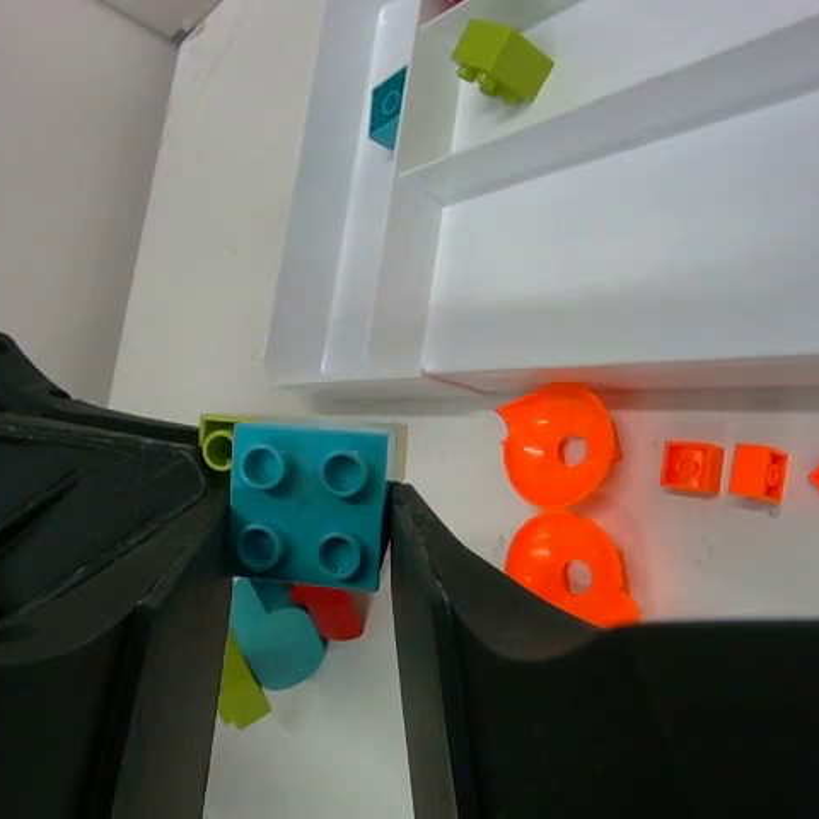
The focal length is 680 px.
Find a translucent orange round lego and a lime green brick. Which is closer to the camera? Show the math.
Translucent orange round lego: at (562, 451), depth: about 25.4 cm
Lime green brick: at (493, 55), depth: about 28.9 cm
Depths: 25.4 < 28.9
Closer to the camera: translucent orange round lego
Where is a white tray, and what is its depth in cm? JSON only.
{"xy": [657, 226], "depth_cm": 25.0}
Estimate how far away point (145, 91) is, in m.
0.824
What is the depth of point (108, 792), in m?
0.068
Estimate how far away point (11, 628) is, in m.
0.076
